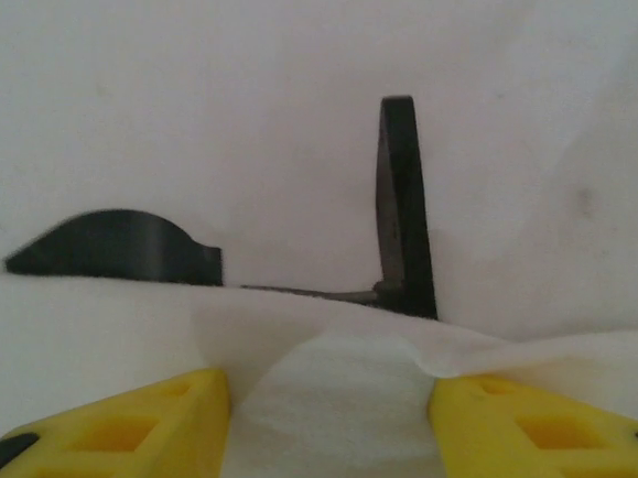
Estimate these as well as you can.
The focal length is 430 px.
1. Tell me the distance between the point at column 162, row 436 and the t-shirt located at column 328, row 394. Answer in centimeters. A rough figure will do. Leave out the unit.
4
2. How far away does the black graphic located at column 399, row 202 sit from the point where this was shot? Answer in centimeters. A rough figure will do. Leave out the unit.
8
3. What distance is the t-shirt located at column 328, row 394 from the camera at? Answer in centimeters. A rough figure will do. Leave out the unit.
9
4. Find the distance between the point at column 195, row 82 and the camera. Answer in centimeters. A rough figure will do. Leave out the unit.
9
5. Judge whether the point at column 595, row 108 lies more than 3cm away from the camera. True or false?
True.
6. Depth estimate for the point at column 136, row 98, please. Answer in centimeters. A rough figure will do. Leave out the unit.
9
